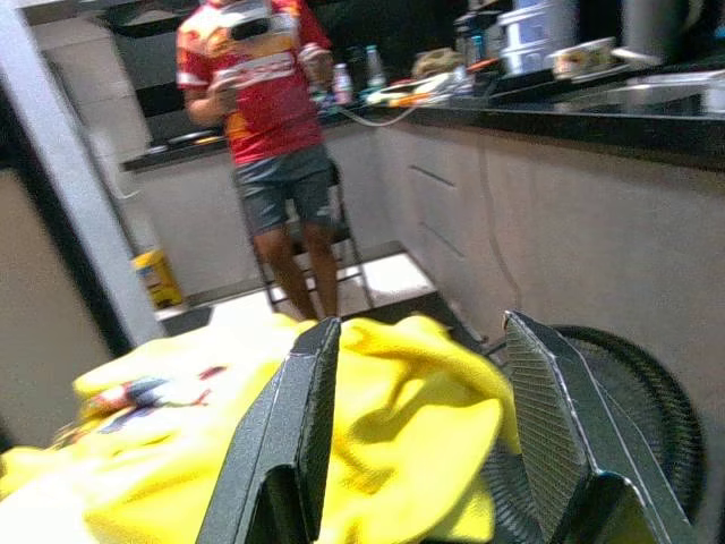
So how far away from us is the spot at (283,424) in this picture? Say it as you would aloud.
seven centimetres
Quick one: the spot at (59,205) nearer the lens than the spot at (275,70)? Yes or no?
yes
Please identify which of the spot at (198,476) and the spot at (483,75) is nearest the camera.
the spot at (198,476)
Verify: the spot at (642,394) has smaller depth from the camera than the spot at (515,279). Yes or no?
yes
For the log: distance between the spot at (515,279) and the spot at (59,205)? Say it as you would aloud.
one hundred centimetres
